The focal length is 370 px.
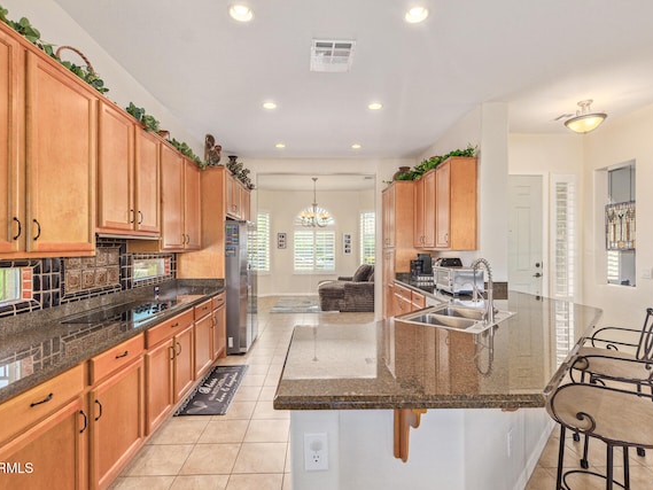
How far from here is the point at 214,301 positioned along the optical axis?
3.95 meters

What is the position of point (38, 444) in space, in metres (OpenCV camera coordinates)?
(-1.15, 0.80, 1.45)

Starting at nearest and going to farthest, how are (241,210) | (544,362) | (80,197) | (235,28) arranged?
(544,362) < (80,197) < (235,28) < (241,210)

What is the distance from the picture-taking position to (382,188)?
20.5 ft

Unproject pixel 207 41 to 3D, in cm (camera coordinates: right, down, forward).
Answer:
(-85, -144, 259)

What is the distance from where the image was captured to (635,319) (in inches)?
163

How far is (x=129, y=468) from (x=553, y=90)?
4.56 metres

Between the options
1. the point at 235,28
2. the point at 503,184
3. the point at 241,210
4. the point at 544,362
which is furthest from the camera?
the point at 241,210

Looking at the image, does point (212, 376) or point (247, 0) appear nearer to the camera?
point (247, 0)

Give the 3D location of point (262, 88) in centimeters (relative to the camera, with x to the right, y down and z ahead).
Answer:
(-60, -144, 339)

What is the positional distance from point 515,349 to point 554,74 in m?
2.67

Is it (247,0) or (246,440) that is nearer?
(247,0)

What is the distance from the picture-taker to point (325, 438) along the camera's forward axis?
1.31 metres

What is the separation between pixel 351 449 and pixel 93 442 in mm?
1322

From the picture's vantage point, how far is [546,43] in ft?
8.74

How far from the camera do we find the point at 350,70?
303cm

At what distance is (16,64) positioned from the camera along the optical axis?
1.58 m

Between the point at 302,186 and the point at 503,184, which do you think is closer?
the point at 503,184

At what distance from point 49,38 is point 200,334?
8.30ft

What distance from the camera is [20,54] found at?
1.61m

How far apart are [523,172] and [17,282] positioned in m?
5.37

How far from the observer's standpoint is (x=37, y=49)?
5.56 ft

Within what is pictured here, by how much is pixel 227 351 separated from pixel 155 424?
2015 millimetres
